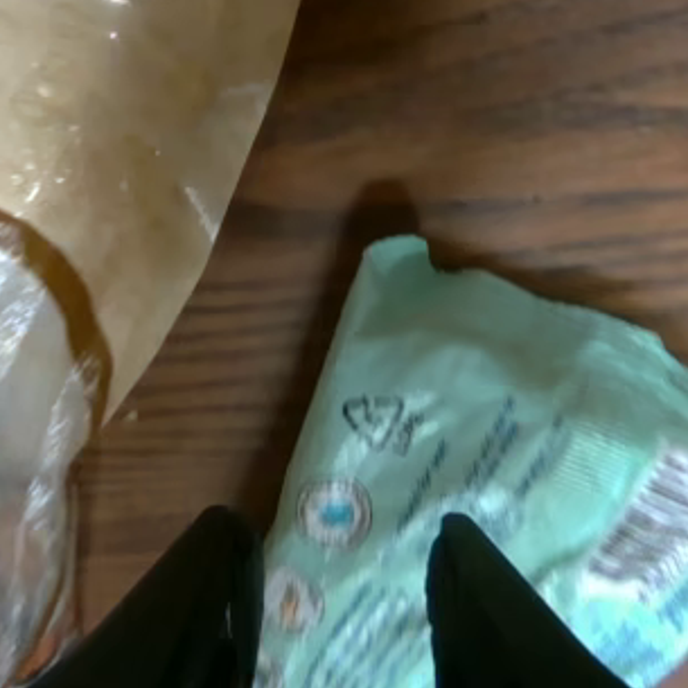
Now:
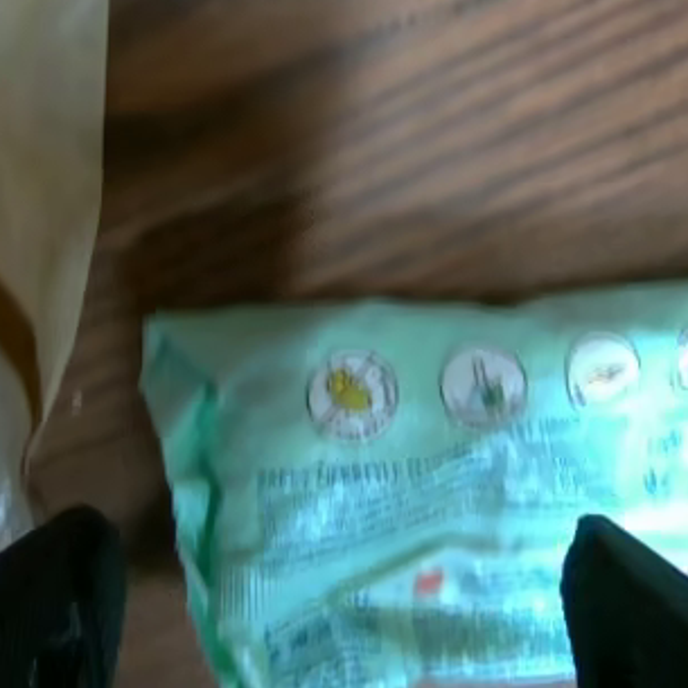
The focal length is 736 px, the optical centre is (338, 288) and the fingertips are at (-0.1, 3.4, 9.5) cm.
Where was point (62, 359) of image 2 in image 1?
[130, 382]
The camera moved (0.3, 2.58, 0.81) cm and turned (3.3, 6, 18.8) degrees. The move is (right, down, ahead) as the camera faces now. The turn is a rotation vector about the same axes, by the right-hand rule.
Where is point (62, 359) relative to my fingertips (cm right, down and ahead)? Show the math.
In image 1: (130, 382)
Lens distortion: small
Without the rotation = (130, 382) rotated by (-3.3, -6, -18.8) degrees = (93, 507)
Disparity in y = 507 - 359 = 148 px
Pixels from centre = 507 - 288 = 219 px
Depth = (focal length × move down - pixels from centre × move ahead) / disparity = (736 × 2.58 - 219 × 0.81) / 148 = (1898.88 - 177.39) / 148 = 1721.49 / 148 = 11.6 cm
Right of the camera = (x - centre x) × depth / focal length = (62 - 338) × 11.6 / 736 = -4.3 cm
Down from the camera = (y - centre y) × depth / focal length = (359 - 288) × 11.6 / 736 = 1.1 cm
Offset = (right, down, depth) - fingertips = (-4.3, 1.1, 11.6) - (-0.1, 3.4, 9.5) = (-4.2, -2.3, 2.1) cm
If I closed now, would that point be between the fingertips? no
